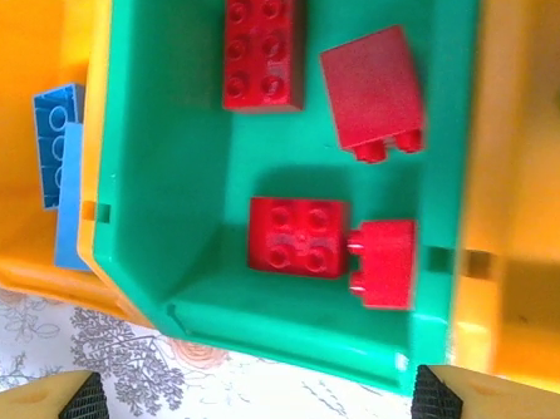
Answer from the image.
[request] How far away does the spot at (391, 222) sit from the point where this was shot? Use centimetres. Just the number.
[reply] 17.8
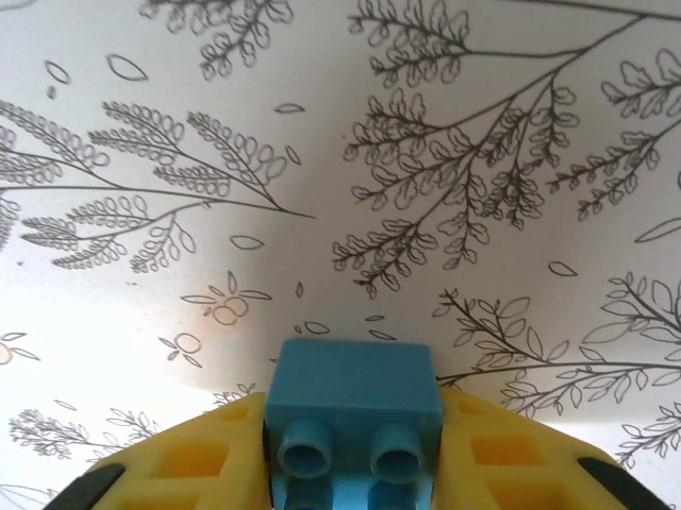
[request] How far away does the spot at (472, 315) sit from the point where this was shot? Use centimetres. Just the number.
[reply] 8.4
